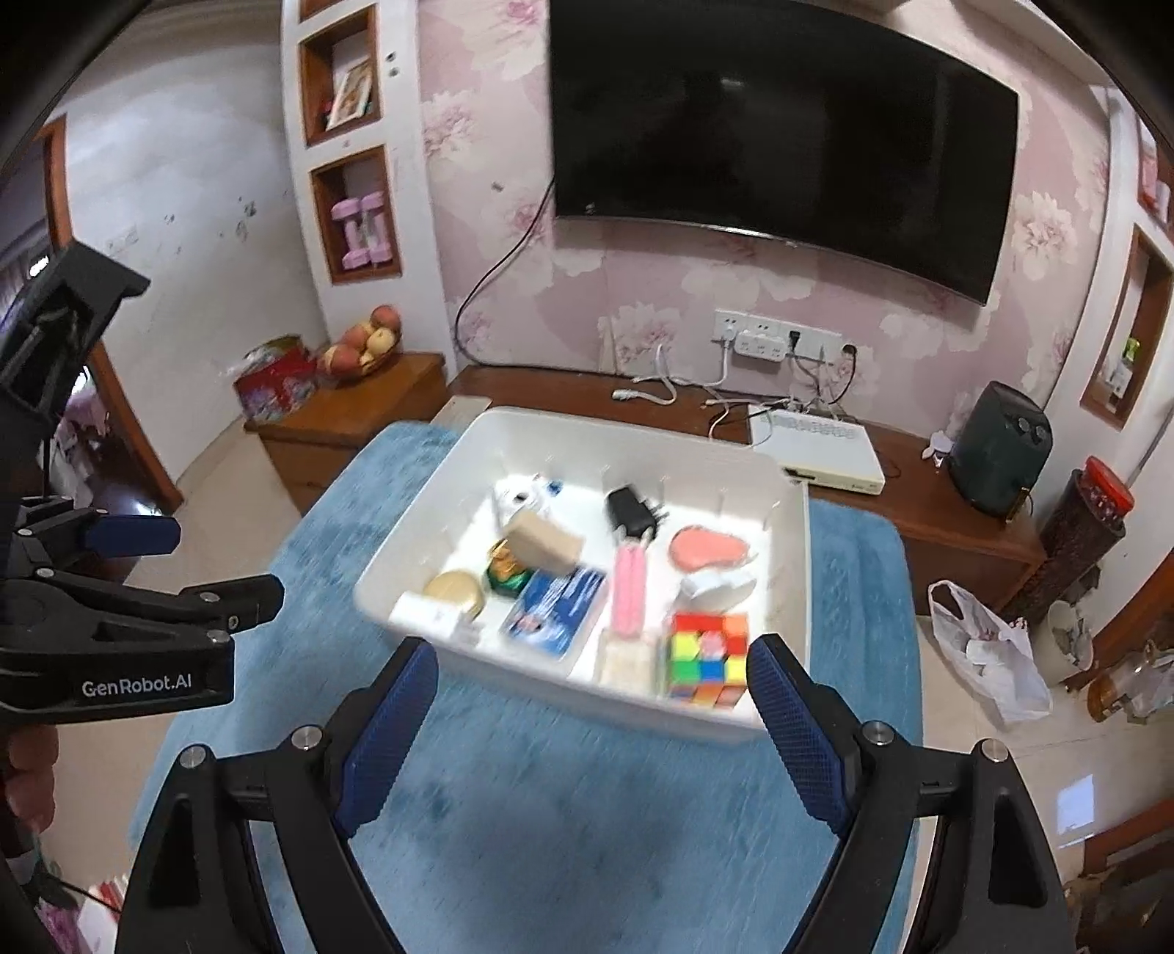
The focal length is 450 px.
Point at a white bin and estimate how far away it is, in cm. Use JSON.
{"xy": [558, 698], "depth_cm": 28.7}
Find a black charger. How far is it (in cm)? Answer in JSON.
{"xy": [632, 511], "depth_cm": 41.6}
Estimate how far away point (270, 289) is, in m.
1.661
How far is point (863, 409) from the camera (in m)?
1.058
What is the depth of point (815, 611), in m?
0.362
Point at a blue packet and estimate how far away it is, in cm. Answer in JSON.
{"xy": [555, 602], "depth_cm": 34.0}
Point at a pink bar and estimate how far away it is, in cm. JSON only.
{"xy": [632, 588], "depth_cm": 36.7}
